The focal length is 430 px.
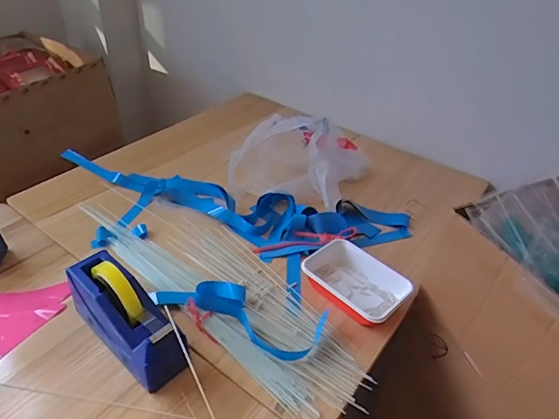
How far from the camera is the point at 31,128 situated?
114.0 centimetres

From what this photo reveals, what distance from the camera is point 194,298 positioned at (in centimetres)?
69.0

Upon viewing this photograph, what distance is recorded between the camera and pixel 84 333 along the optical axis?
656mm

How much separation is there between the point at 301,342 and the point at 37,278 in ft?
1.52

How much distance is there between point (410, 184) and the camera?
0.99 m

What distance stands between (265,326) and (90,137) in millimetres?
928

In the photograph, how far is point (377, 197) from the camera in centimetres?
105.8

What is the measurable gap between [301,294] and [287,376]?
161mm

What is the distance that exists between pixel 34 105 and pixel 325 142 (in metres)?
0.78

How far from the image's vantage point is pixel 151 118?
5.757ft

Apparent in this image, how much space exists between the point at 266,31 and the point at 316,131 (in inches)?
20.28

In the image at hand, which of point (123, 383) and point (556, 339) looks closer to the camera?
point (556, 339)

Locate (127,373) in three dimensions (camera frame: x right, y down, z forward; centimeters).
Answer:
(-21.4, 23.1, 60.4)

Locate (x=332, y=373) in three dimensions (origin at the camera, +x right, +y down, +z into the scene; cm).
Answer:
(7.6, 23.6, 61.7)

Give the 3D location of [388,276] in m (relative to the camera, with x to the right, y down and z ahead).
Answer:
(0.190, 0.117, 0.745)

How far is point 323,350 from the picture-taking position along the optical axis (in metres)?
0.64

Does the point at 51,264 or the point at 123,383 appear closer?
the point at 123,383

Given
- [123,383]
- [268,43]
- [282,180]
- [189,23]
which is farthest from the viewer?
[189,23]

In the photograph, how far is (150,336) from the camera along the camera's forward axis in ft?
1.77

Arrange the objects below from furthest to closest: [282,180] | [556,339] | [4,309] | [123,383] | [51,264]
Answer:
[282,180], [51,264], [4,309], [123,383], [556,339]

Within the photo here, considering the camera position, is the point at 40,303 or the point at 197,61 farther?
the point at 197,61

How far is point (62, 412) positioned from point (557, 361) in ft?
2.07

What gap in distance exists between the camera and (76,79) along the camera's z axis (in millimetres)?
1213
